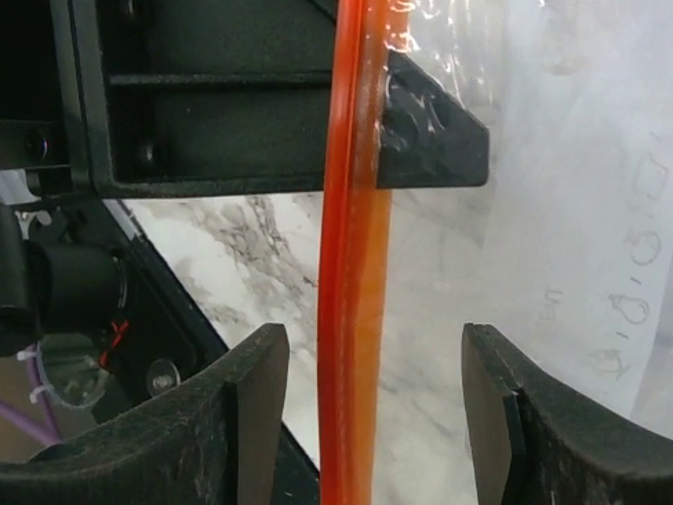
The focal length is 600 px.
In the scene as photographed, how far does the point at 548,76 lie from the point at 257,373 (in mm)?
241

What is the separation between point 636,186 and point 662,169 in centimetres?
1.4

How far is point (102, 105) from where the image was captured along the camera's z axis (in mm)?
121

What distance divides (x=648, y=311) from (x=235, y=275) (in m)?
0.25

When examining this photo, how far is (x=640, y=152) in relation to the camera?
0.873 ft

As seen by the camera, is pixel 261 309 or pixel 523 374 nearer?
pixel 523 374

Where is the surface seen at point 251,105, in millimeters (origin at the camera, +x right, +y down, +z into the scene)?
(-17, -31, 127)

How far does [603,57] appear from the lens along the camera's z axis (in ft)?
0.91

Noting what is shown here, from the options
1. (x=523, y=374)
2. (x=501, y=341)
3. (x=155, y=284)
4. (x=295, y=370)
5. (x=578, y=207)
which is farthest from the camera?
(x=155, y=284)

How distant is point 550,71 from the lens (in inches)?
11.48

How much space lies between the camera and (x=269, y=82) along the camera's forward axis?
123 mm

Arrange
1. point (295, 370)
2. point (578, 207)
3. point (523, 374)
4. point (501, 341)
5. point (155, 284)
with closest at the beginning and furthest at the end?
1. point (523, 374)
2. point (501, 341)
3. point (578, 207)
4. point (295, 370)
5. point (155, 284)

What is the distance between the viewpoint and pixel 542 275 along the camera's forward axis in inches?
11.33

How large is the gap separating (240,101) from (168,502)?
82 millimetres

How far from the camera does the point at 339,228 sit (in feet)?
0.40

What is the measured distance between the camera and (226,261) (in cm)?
39.8

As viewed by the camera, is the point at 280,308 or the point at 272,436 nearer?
the point at 272,436

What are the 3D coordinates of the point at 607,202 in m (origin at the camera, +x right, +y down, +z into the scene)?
(0.129, -0.024, 0.273)

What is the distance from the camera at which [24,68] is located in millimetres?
121

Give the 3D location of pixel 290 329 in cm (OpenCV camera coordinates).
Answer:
(-2.7, 4.6, 36.8)

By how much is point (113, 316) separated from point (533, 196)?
0.979 ft

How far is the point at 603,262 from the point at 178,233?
0.28 m
